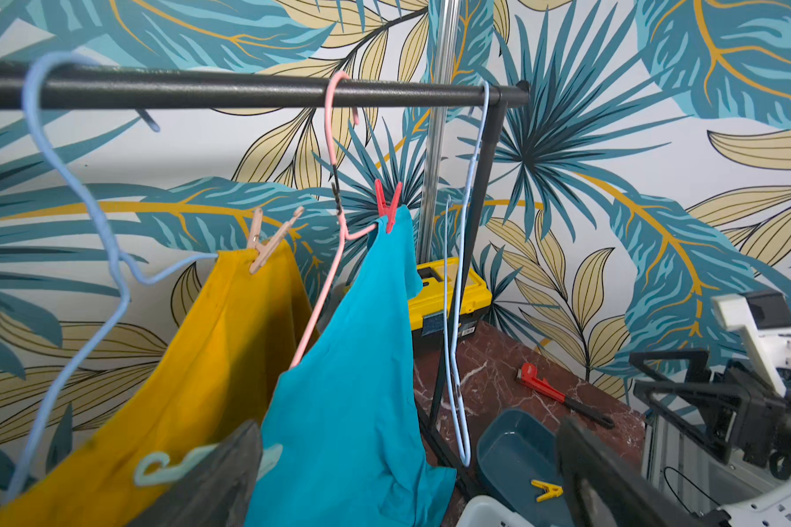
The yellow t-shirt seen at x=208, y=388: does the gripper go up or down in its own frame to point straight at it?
down
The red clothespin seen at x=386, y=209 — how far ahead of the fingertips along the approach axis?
around 10.1 inches
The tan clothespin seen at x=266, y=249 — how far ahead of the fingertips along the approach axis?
around 7.8 inches
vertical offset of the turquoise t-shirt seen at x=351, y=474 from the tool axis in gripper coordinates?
down 11.4 inches
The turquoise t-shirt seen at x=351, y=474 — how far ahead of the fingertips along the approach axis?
around 5.9 inches
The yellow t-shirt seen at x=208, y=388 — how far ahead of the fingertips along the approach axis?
around 3.3 inches
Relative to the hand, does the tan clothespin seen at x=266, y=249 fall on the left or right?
left
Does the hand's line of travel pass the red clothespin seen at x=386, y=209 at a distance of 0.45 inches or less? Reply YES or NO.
NO
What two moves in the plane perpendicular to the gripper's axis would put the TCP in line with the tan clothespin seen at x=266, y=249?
left 5.4 inches, then down 1.2 inches
